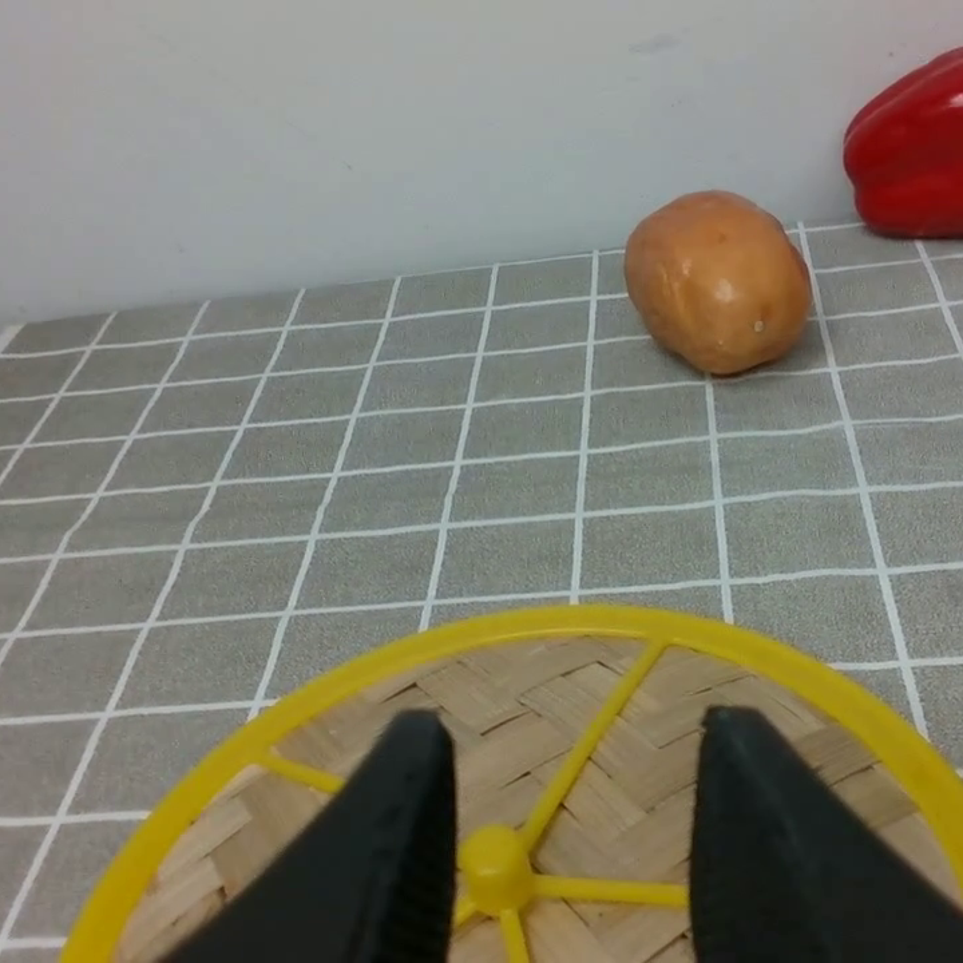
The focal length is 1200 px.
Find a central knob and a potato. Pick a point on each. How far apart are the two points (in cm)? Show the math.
Central knob: at (492, 851), depth ~ 25.4 cm
Potato: at (718, 276), depth ~ 42.5 cm
Gap in the image plane ~ 16.8 cm
Depth gap = 42.5 - 25.4 = 17.1 cm
Straight-line distance = sqrt(gap in the image plane**2 + depth gap**2) = sqrt(16.8**2 + 17.1**2) = 24.0 cm
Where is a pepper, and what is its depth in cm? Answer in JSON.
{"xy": [955, 142], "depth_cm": 47.6}
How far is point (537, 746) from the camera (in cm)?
29.8
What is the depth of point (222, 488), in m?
0.447
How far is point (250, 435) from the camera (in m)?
0.474
